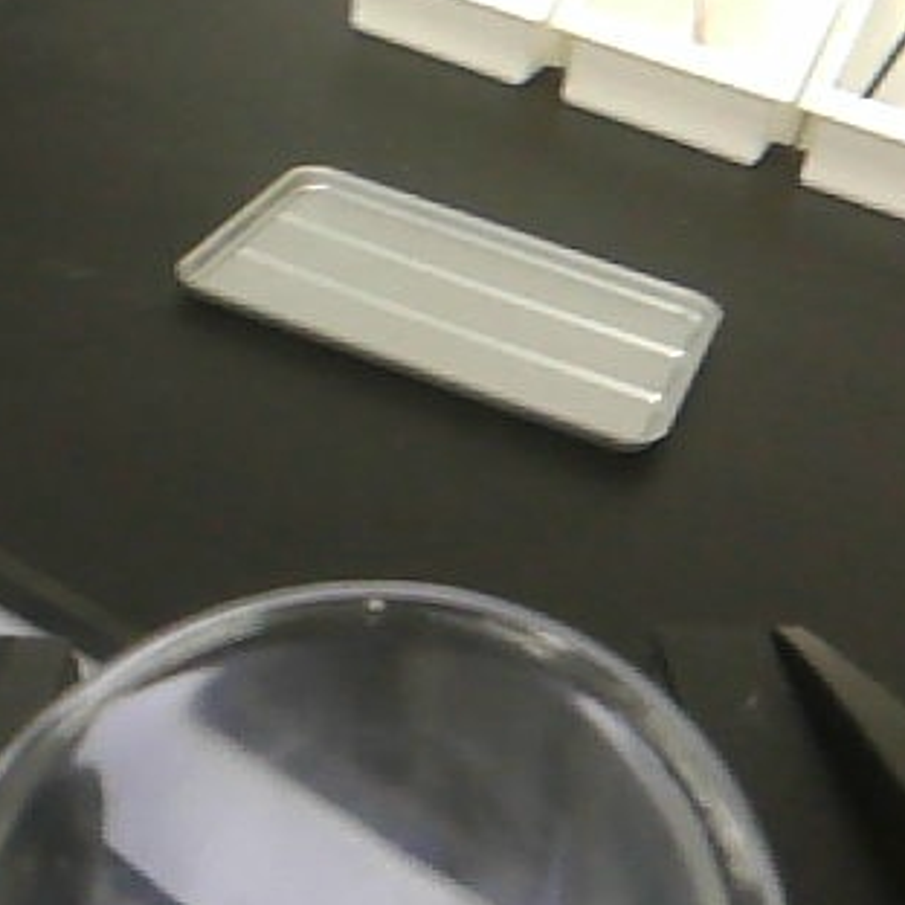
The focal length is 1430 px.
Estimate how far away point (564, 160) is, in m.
0.852
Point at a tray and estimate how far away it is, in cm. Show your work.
Location: (578, 343)
Edges: (232, 217), (688, 382)
Size in pixels = sqrt((688 - 232)**2 + (382 - 217)**2) = 485 px
Real size ~ 23.8 cm
Distance from the camera = focal length * real size / size in pixels = 1430 * 23.8 / 485 = 70.2 cm
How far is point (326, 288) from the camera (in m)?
0.683
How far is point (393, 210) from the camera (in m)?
0.756
